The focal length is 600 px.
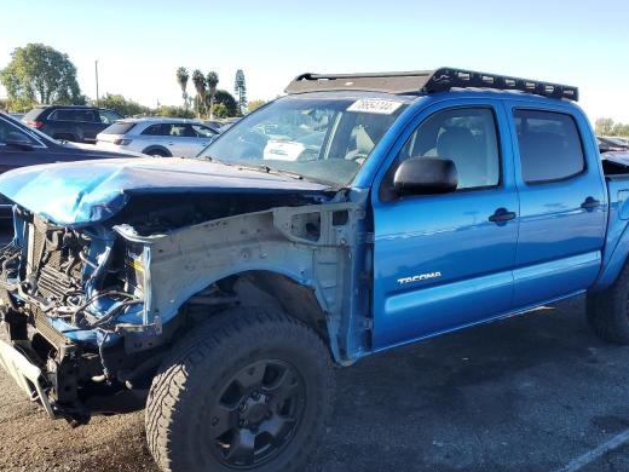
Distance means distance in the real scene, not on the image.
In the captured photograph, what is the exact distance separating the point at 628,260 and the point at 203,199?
145 inches

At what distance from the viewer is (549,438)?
3497mm

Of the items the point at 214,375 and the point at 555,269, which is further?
the point at 555,269

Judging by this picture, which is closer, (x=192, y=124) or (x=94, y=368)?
(x=94, y=368)

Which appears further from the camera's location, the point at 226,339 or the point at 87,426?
the point at 87,426

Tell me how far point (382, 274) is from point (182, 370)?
1.13 meters

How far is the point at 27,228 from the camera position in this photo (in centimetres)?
341

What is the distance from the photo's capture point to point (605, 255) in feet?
15.0

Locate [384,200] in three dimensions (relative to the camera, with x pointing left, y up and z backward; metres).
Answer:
(-0.36, 0.19, -3.15)

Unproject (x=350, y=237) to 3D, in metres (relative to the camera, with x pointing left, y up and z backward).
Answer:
(-0.18, -0.01, -3.06)

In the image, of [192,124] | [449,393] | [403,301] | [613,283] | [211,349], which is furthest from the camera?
[192,124]

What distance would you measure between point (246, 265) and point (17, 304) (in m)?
1.38

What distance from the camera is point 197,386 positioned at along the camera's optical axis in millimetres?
2546

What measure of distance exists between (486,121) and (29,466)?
127 inches

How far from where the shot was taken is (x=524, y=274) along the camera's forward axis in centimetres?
393

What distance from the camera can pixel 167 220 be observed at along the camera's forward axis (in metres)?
2.85

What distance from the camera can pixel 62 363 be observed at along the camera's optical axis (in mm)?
2599

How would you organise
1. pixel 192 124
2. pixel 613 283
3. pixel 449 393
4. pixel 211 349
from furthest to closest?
pixel 192 124 > pixel 613 283 > pixel 449 393 > pixel 211 349

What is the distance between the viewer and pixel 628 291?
16.0 feet

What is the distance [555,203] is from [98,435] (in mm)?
3186

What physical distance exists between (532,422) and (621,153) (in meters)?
18.5

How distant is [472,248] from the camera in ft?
11.6

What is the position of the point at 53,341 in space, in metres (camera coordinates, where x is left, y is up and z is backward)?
(1.20, -0.49, -2.84)
